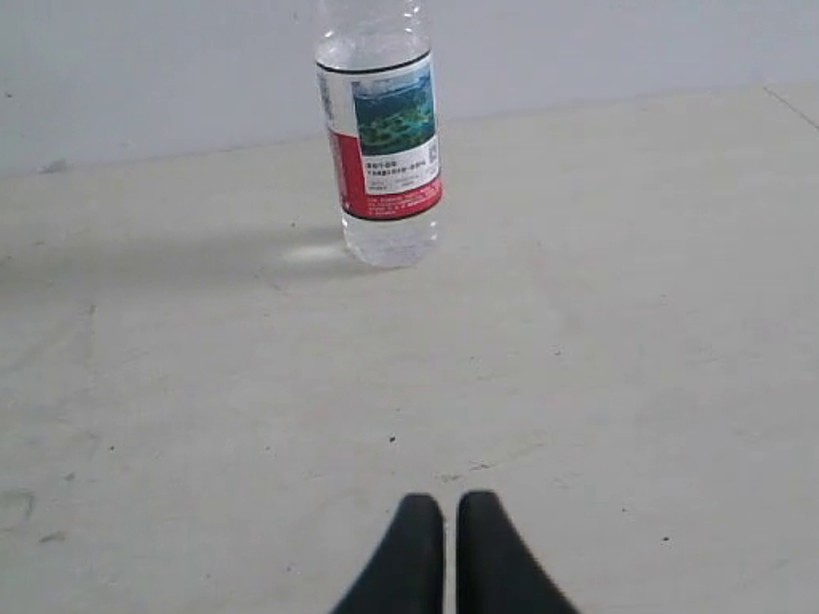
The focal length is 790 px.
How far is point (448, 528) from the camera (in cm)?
10.2
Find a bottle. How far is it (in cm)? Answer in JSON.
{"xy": [376, 77], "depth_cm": 41.3}
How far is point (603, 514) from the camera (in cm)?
32.5
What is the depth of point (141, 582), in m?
0.32
